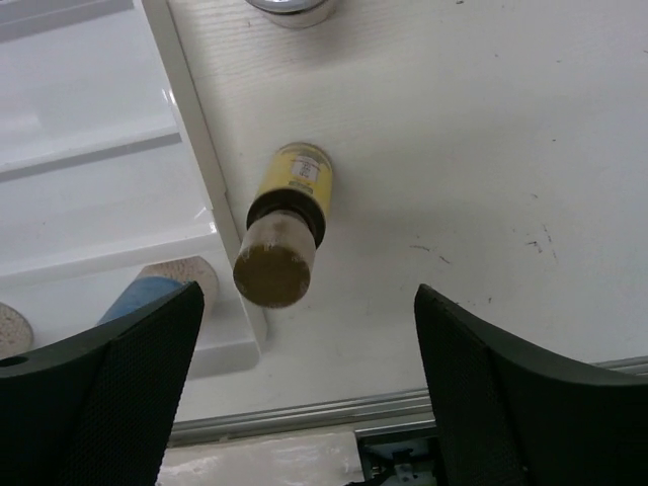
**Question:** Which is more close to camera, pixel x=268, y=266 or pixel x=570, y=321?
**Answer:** Pixel x=268, y=266

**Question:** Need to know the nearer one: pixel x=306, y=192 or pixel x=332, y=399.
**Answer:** Pixel x=306, y=192

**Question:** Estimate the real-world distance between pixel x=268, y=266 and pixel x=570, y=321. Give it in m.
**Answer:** Approx. 0.298 metres

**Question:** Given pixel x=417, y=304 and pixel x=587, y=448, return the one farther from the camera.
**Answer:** Pixel x=417, y=304

